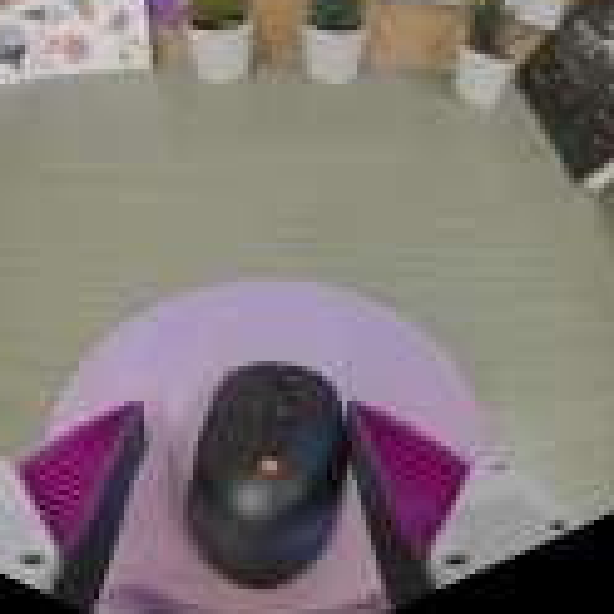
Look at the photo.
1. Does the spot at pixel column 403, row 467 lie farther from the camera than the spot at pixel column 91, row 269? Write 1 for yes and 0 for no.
0
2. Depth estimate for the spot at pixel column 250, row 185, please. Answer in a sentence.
Seen from the camera, the spot at pixel column 250, row 185 lies at a depth of 0.294 meters.
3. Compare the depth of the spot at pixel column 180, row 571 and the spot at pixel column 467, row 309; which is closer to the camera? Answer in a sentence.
Between the spot at pixel column 180, row 571 and the spot at pixel column 467, row 309, the one that comes first in depth is the spot at pixel column 180, row 571.
